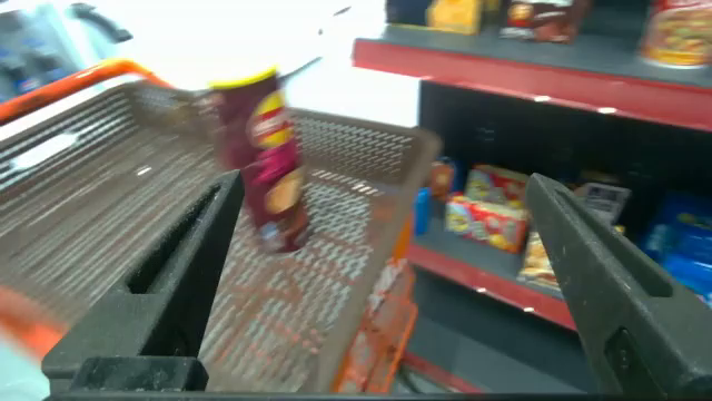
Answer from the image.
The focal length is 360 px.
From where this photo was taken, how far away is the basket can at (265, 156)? around 29.8 cm
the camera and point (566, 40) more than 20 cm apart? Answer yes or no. yes
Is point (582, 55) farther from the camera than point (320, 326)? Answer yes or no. yes
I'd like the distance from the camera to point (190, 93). around 52.7 cm
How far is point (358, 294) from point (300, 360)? around 9.7 cm
